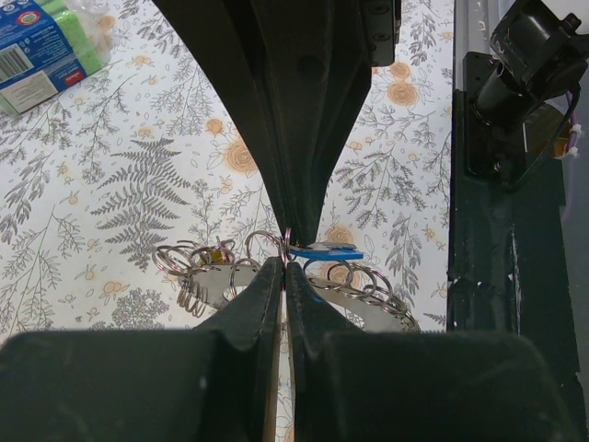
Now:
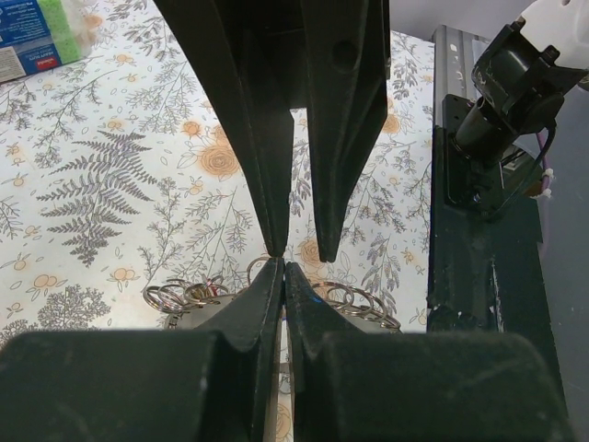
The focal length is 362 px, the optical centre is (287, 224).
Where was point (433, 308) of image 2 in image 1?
[453, 281]
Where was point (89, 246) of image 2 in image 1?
[142, 252]
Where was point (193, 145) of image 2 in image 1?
[218, 143]
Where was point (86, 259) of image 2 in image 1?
[141, 264]
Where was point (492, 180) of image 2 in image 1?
[514, 145]
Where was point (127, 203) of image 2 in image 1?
[168, 209]
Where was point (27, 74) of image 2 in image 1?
[58, 91]
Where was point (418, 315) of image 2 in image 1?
[439, 289]
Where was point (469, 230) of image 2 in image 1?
[490, 200]
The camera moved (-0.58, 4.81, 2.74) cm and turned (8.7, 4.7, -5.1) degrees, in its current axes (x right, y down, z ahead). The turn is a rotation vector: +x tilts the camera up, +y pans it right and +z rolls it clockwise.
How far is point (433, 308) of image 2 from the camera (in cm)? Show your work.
In image 1: (453, 281)
Lens distortion: small
Without the rotation = (453, 281) rotated by (-8.7, -4.7, 5.1) degrees = (416, 350)
Parallax in y = 350 − 308 = 42 px
Pixels from centre = 350 − 224 = 126 px
Depth = (focal length × move down − pixels from centre × move ahead) / parallax = (362 × 4.81 − 126 × 2.74) / 42 = (1741.22 − 345.24) / 42 = 1395.98 / 42 = 33.2 cm
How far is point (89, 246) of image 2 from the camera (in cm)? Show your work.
In image 1: (142, 252)
Lens distortion: small
Without the rotation = (142, 252) rotated by (-8.7, -4.7, 5.1) degrees = (98, 295)
Parallax in y = 295 − 246 = 49 px
Pixels from centre = 295 − 224 = 71 px
Depth = (focal length × move down − pixels from centre × move ahead) / parallax = (362 × 4.81 − 71 × 2.74) / 49 = (1741.22 − 194.54) / 49 = 1546.68 / 49 = 31.6 cm
